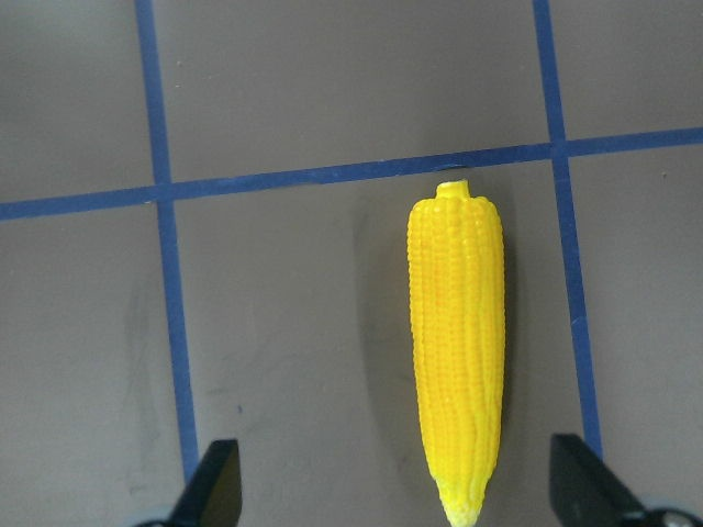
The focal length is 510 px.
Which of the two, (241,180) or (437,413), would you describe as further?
(241,180)

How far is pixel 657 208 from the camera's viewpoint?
0.301 m

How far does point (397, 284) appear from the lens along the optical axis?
0.978ft

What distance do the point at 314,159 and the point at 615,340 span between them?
0.681 feet

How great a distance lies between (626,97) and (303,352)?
0.242m

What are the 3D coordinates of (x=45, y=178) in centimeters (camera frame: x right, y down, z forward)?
(-17.6, -5.0, 29.1)

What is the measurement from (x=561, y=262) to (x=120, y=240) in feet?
0.844

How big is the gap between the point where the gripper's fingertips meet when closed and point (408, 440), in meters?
0.148

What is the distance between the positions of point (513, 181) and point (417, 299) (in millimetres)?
96

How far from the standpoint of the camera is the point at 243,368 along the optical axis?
0.296 m

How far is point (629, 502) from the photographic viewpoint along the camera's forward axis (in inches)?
4.35

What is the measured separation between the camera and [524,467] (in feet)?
0.992

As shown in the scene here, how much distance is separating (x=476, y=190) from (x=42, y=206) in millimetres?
251

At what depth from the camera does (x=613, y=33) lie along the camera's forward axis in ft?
0.981

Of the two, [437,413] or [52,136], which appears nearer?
[437,413]

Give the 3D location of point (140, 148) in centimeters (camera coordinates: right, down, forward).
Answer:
(-12.2, -6.7, 29.3)

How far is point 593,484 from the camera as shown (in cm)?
11.8

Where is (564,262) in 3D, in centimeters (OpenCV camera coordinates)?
(12.4, -0.1, 30.1)

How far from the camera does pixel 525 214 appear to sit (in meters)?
0.300

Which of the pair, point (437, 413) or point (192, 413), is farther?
point (192, 413)

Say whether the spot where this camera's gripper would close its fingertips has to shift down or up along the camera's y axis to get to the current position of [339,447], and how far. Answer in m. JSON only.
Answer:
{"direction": "down", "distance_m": 0.049}

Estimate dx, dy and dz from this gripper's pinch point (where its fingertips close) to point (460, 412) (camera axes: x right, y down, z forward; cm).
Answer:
(4.3, 1.7, 9.9)

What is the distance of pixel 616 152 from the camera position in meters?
0.300

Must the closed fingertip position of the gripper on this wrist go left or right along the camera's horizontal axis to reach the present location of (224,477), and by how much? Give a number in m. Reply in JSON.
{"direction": "left", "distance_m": 0.045}

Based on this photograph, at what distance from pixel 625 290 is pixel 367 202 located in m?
0.162
